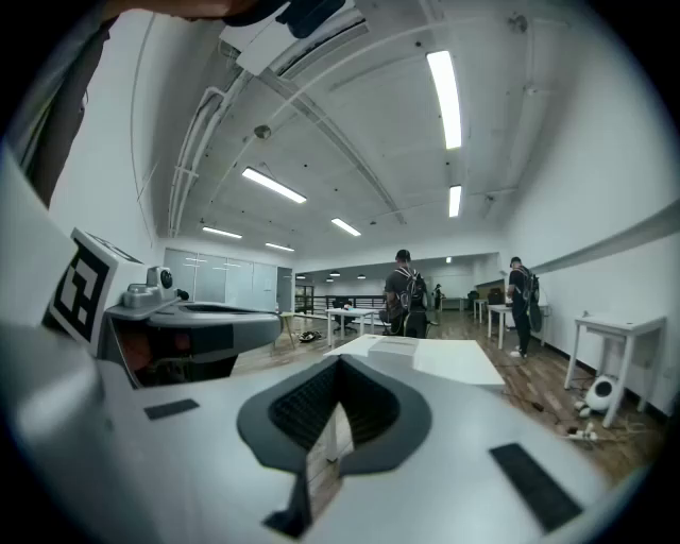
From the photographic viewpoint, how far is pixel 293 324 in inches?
191.14

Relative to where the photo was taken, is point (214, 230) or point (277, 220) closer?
point (214, 230)

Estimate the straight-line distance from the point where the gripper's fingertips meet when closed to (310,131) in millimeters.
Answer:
3106

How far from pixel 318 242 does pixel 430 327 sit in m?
5.204

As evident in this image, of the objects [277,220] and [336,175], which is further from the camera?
[277,220]

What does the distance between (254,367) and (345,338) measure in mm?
2156

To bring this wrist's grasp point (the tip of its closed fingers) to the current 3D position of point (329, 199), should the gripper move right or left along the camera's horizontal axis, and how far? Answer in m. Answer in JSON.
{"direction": "left", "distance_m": 0.306}

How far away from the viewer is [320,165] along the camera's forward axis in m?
2.836

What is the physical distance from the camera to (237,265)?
5369mm

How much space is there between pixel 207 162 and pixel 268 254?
170.28 inches

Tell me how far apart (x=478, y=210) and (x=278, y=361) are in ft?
18.642

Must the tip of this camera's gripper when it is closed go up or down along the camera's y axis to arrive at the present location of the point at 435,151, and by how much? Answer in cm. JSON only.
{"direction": "up", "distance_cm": 216.5}

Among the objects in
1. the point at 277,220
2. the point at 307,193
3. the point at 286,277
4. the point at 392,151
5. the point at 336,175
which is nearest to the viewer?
the point at 392,151

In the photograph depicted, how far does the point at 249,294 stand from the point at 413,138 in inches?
257.58

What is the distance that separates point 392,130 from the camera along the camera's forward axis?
1859 millimetres

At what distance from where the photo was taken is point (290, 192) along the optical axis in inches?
100.96

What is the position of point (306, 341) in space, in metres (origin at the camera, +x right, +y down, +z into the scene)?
(-0.786, 1.464, 3.411)

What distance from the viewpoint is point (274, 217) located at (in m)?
4.979

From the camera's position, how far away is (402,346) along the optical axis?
0.662m

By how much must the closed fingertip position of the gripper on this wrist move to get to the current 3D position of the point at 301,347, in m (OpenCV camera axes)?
(-0.796, 1.374, 2.886)

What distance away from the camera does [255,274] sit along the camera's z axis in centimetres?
588.6

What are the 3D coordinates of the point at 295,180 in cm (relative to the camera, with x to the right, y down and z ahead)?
(-104.1, -218.8, 327.2)

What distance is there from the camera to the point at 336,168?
2.925m

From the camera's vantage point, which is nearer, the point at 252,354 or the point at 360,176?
the point at 252,354

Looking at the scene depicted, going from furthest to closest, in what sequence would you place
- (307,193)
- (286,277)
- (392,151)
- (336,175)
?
1. (286,277)
2. (307,193)
3. (336,175)
4. (392,151)

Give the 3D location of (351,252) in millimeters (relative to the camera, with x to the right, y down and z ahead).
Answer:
(345, -869, 5814)

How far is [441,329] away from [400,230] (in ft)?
10.692
